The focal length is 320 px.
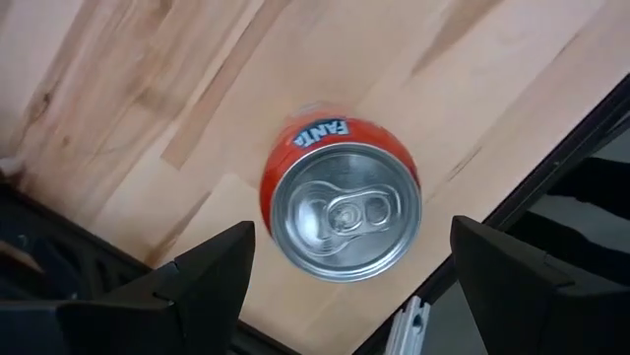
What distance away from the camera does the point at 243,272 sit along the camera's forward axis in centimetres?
9.4

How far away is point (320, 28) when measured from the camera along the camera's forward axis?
20.6 centimetres

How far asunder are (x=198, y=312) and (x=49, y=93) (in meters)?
0.222

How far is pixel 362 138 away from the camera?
0.367ft

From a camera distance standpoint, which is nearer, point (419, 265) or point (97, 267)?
point (97, 267)

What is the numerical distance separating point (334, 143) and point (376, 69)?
12.7 centimetres

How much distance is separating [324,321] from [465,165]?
175 millimetres

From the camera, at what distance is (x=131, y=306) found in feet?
0.164

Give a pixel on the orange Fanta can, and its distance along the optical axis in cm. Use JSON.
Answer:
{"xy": [341, 201], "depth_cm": 11.2}

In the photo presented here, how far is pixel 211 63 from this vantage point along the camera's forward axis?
0.208m

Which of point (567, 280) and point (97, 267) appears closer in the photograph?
point (567, 280)

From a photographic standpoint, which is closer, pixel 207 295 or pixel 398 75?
pixel 207 295

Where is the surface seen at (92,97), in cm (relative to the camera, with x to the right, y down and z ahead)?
(-14.9, -5.5, 21.0)

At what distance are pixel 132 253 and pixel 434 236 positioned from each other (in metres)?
0.239

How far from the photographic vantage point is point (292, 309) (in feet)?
0.886

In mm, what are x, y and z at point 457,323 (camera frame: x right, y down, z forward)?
(126, 129, 285)

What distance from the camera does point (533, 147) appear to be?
0.239 meters

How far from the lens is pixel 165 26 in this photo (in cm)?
20.0
